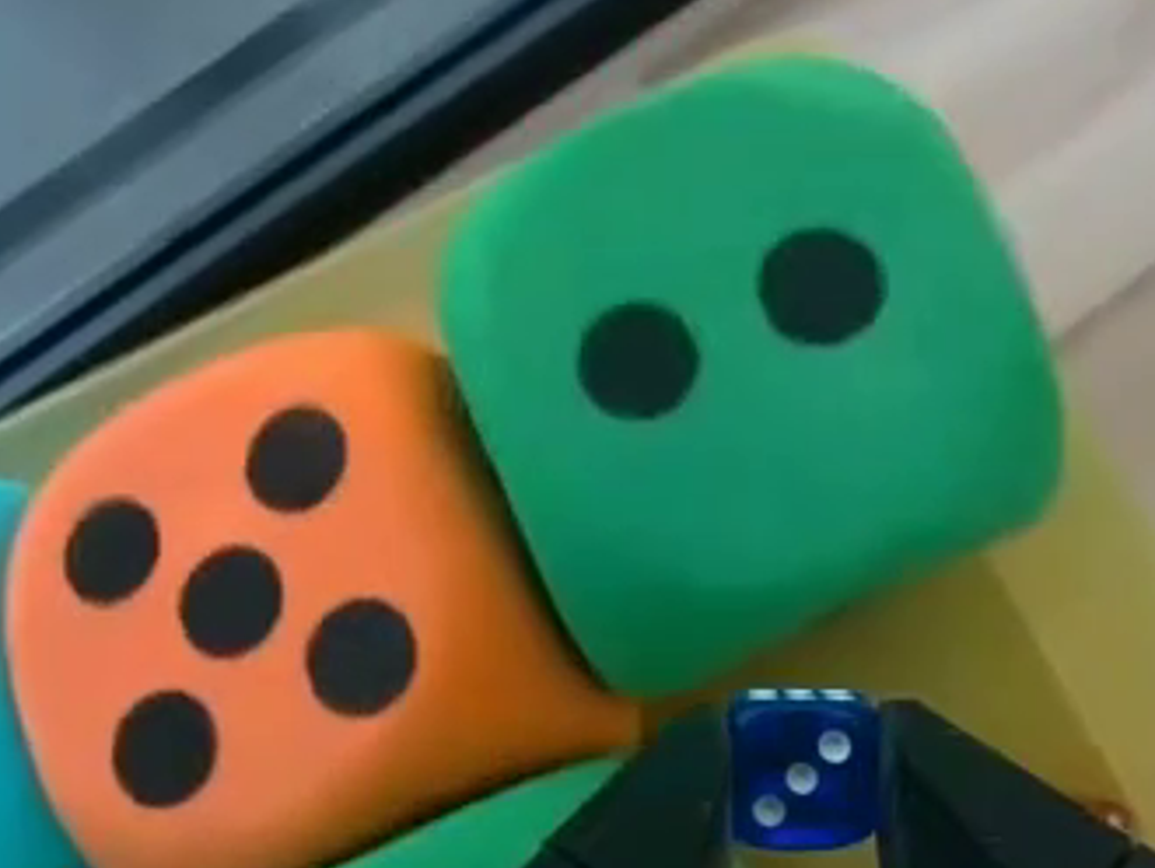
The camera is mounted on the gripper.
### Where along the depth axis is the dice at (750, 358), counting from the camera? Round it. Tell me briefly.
Looks like 6 inches.

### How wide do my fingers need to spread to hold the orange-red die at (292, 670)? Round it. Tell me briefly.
It's about 3 inches across.

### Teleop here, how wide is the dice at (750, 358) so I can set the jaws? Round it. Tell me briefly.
About 3 inches.

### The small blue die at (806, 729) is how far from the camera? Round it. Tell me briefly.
Its depth is about 4 inches.

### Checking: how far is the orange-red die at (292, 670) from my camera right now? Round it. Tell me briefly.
6 inches.

